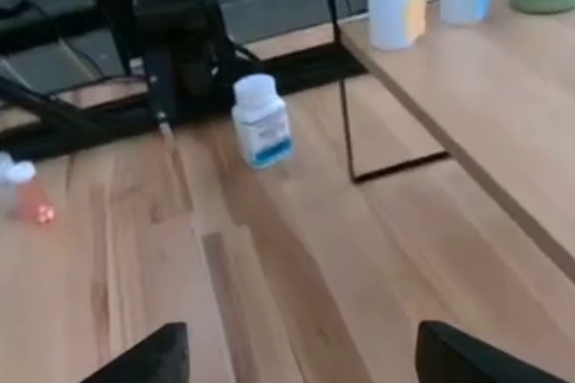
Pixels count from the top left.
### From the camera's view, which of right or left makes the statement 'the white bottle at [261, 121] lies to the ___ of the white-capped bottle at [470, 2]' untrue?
Right

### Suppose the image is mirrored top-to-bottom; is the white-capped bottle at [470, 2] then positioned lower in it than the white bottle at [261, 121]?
Yes

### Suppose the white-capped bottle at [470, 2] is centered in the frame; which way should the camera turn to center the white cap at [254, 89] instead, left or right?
Left

